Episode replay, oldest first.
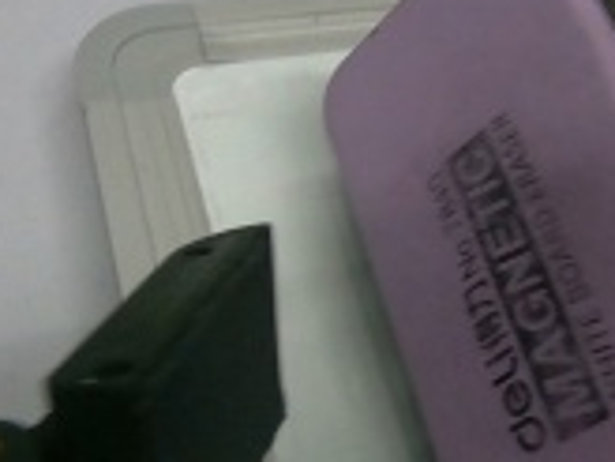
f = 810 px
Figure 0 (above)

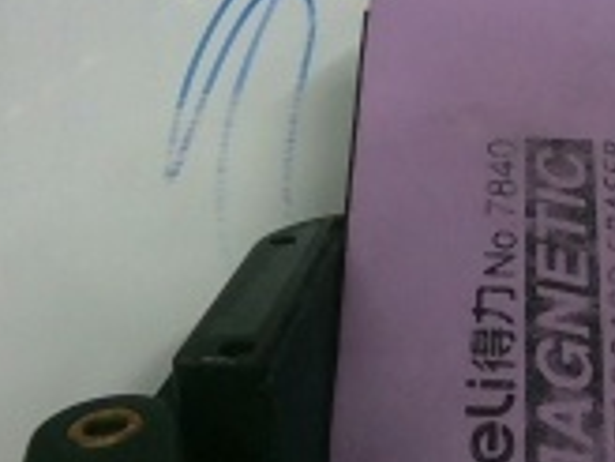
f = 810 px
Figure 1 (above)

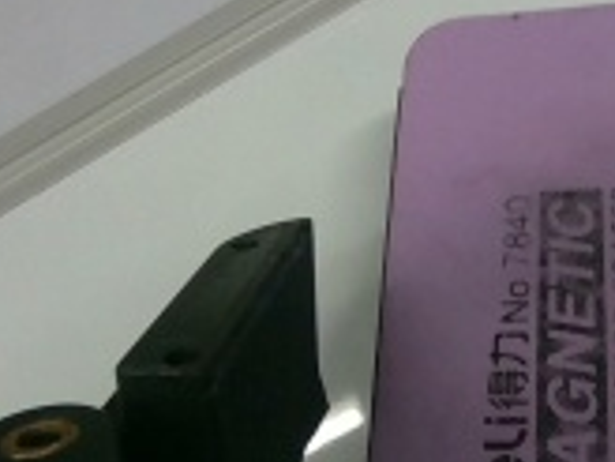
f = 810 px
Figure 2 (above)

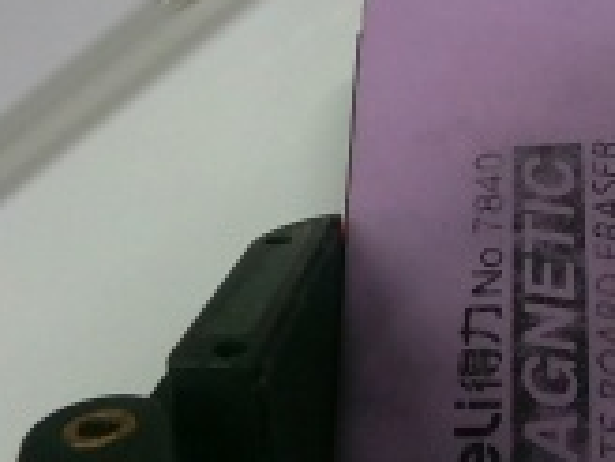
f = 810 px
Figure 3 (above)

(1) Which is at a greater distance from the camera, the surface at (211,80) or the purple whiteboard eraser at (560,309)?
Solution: The surface at (211,80) is further away.
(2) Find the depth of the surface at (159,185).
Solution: Around 0.158 meters.
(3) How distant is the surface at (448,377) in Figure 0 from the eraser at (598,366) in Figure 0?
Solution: Close to 0.025 meters.
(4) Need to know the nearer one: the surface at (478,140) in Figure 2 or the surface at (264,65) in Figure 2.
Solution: The closer one is the surface at (478,140) in Figure 2.
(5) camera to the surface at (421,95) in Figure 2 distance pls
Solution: 0.106 meters from the camera.
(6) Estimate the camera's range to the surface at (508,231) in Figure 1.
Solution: Its depth is about 0.083 meters.
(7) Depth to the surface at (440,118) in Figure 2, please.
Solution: Its depth is about 0.104 meters.
